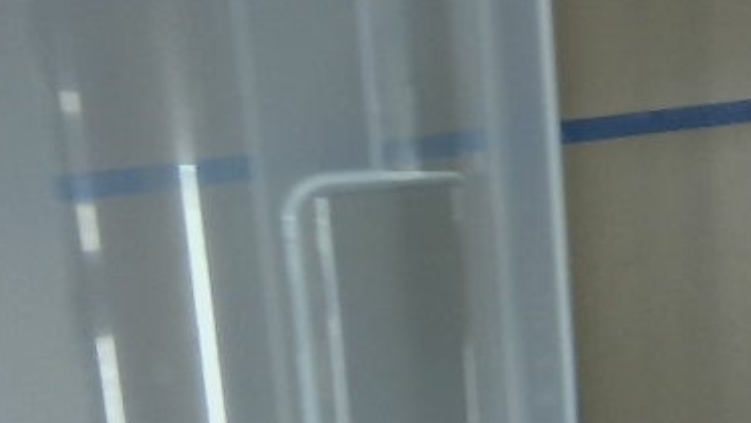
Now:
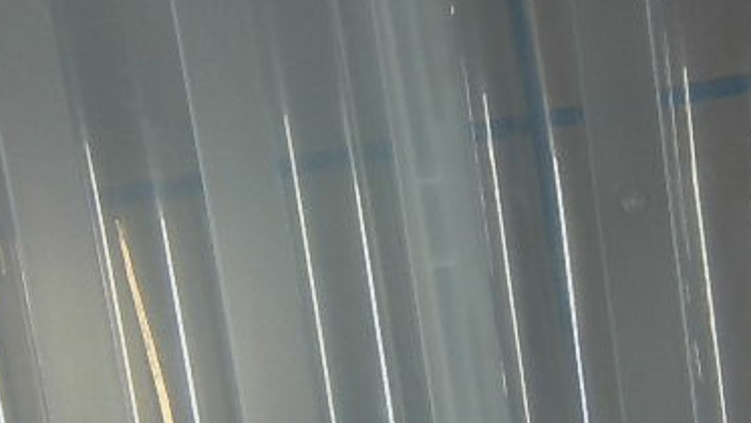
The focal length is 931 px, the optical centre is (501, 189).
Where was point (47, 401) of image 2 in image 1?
out of view
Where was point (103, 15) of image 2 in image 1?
out of view
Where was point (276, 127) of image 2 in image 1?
out of view
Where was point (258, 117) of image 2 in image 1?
out of view
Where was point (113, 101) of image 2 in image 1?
out of view
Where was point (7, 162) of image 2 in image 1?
out of view
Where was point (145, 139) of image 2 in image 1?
out of view
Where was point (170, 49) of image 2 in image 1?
out of view
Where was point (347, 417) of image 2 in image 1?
out of view
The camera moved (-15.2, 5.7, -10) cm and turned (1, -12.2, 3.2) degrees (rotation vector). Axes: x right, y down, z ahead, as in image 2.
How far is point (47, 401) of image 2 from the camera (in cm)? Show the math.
Same point in image 1: out of view, so can't triangulate
Depth by eye ≈ 47.4 cm
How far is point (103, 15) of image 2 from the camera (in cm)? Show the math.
Same point in image 1: out of view, so can't triangulate
Depth by eye ≈ 45.4 cm
